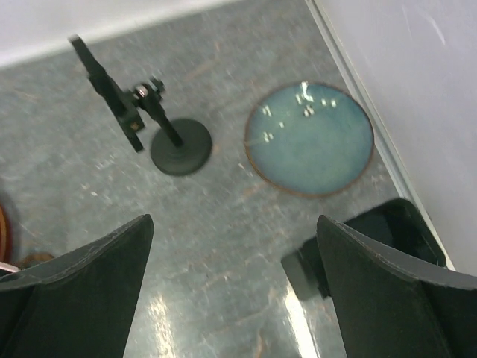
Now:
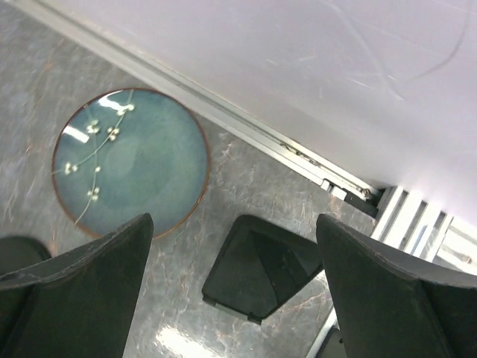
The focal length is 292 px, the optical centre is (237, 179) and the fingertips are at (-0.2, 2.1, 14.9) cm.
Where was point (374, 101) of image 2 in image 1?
out of view
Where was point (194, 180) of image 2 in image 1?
[340, 179]
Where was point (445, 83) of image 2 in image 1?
out of view
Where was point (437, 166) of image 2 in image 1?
out of view
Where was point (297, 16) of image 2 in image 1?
out of view
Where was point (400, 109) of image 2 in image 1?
out of view
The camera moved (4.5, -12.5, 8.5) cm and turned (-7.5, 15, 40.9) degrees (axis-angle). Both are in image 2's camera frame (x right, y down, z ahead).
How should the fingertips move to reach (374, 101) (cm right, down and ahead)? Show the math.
Same point in image 1: out of view, so can't triangulate
Depth by eye ≈ 26.5 cm
Right of the camera ≈ 12.6 cm
Down from the camera ≈ -7.2 cm
From the fingertips = (right, down, depth) − fingertips = (12.6, -7.2, 26.5) − (-0.2, 2.1, 14.9) = (12.8, -9.3, 11.6) cm
Between the fingers? no
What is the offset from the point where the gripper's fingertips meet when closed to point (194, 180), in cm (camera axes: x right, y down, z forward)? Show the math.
Same point in image 1: (340, 179)
Lens distortion: small
With the camera's turn undone = (340, 179) rotated by (7.5, -15, -40.9) degrees = (230, 104)
Parallax in y = 104 − 180 = -76 px
Pixels from centre = 104 − 179 = -75 px
Depth = (focal length × move down − pixels from centre × move ahead) / parallax = (292 × (-12.5) − (-75) × 8.5) / (-76) = (-3650 − (-637.5)) / (-76) = -3012.5 / (-76) = 39.6 cm
Right of the camera ≈ -5.7 cm
Down from the camera ≈ 0.0 cm
From the fingertips = (right, down, depth) − fingertips = (-5.7, 0.0, 39.6) − (-0.2, 2.1, 14.9) = (-5.5, -2.1, 24.7) cm
Between the fingers? no
